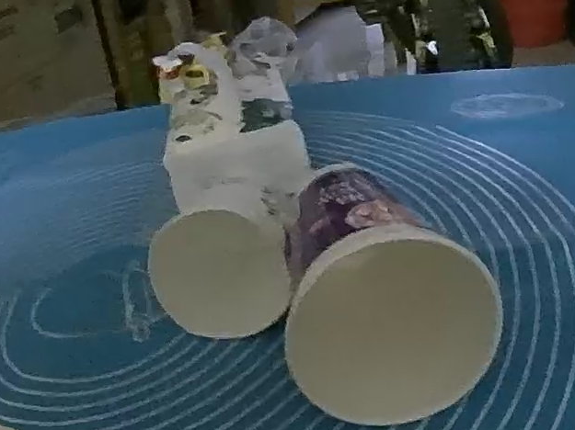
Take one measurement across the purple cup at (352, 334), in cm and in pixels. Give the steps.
Real size ≈ 7.9 cm
Endpoints: (305, 396), (434, 229)
Apparent size = √((434 - 305)² + (396 - 229)²) = 211 px
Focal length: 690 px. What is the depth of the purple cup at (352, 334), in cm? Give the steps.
Depth = focal length · real size / apparent size = 690 · 7.9 / 211 = 25.8 cm
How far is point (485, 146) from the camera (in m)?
0.476
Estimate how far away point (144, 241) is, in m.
0.426
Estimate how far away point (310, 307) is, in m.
0.241
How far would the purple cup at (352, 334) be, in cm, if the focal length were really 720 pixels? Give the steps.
Depth = focal length · real size / apparent size = 720 · 7.9 / 211 = 27.0 cm
